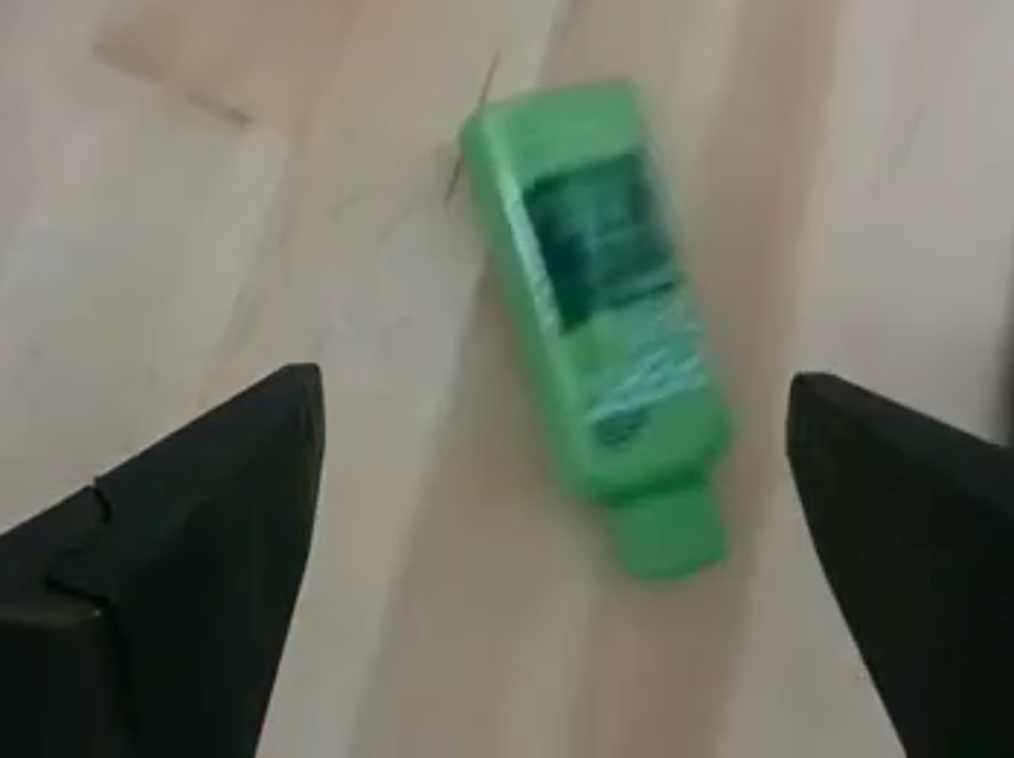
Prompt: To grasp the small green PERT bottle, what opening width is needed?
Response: 3.3 cm.

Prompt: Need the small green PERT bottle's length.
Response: 10.0 cm.

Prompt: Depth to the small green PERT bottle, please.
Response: 18.4 cm.

